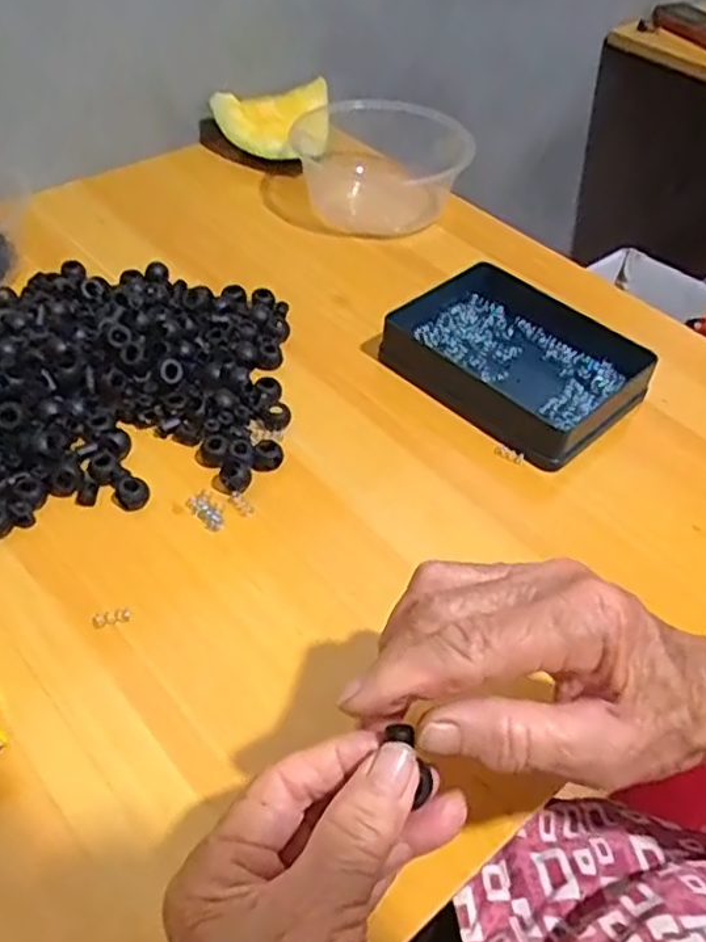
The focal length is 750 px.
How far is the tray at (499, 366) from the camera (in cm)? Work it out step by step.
Opposite edges: (420, 295), (616, 423)
True size: about 15.2 cm
Size in pixels = sqrt((616 - 420)^2 + (423 - 295)^2) = 234 px
Depth = focal length * true size / size in pixels = 750 * 15.2 / 234 = 48.7 cm
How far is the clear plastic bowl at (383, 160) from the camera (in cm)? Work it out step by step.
Opposite edges: (290, 143), (475, 143)
True size: about 15.5 cm
Size in pixels = 475 - 290 = 185 px
Depth = focal length * true size / size in pixels = 750 * 15.5 / 185 = 62.8 cm
